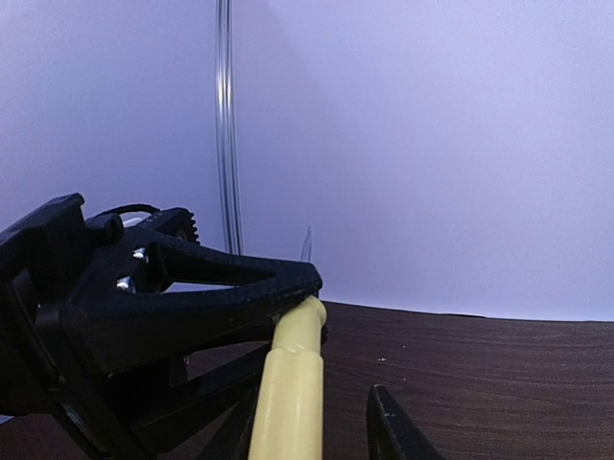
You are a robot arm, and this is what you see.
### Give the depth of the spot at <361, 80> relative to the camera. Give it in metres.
0.588 metres.

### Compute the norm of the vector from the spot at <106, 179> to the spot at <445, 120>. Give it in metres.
0.598 metres.

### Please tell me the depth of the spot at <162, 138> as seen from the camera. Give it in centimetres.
57.0 centimetres.

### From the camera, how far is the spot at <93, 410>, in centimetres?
6.9 centimetres.

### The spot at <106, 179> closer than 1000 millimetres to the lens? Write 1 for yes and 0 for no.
1

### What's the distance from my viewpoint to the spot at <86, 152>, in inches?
16.7 inches.

